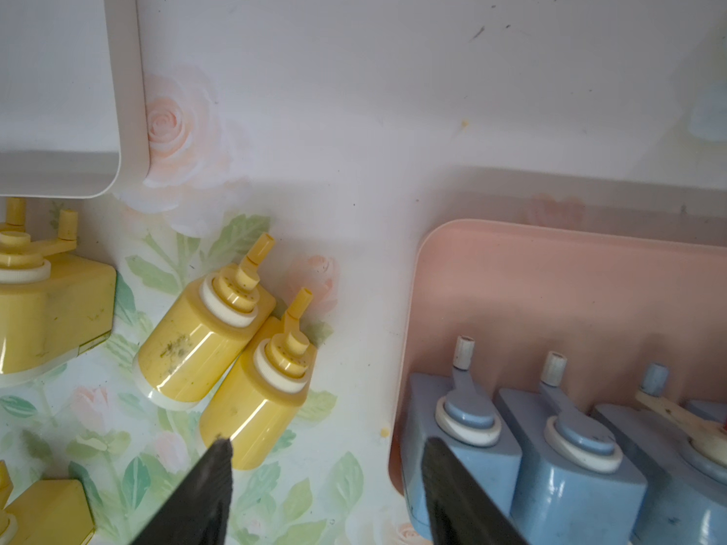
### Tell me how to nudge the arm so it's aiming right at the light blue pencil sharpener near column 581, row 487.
Translate 132 mm to the right and 86 mm down.

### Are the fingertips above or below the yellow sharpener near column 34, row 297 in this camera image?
In the camera image, the fingertips are below the yellow sharpener near column 34, row 297.

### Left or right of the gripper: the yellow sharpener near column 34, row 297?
Hmm, left.

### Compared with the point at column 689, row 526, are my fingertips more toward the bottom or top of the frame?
The fingertips are nearer the top of the frame than the point at column 689, row 526.

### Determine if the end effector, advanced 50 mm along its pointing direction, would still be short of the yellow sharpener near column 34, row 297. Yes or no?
Yes.

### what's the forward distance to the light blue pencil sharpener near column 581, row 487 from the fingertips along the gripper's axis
Around 43 mm to go.

